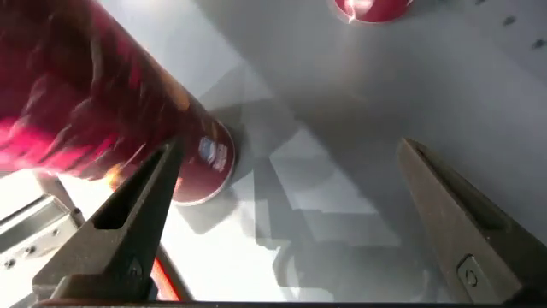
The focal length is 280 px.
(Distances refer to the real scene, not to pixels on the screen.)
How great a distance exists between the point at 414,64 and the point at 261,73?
0.409 feet

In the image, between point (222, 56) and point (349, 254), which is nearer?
point (349, 254)

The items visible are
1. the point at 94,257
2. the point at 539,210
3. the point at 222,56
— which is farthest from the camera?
the point at 222,56

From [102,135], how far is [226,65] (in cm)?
16.2

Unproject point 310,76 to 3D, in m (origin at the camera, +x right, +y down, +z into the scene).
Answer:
(0.032, -0.065, 0.235)

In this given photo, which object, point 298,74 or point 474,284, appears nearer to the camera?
point 474,284

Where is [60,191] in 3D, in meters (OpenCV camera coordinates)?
(-0.287, 0.051, 0.374)

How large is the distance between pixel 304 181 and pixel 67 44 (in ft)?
0.546

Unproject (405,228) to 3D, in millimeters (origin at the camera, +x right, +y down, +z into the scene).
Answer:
(95, 54, 198)

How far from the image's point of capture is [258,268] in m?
0.200

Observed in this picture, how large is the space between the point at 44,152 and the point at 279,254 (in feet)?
0.507

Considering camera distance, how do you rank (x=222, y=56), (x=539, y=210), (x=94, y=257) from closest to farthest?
1. (x=94, y=257)
2. (x=539, y=210)
3. (x=222, y=56)

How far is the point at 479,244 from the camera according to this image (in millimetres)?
73

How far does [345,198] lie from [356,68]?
0.108 metres

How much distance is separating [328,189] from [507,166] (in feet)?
0.420

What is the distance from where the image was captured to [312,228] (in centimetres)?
20.5

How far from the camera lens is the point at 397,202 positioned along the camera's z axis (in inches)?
8.01

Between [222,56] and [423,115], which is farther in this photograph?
[222,56]

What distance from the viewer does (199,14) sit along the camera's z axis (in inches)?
10.38

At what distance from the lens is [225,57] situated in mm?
249

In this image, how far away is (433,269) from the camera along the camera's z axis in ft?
0.622

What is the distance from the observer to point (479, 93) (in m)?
0.211

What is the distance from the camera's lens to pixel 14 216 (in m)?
0.344
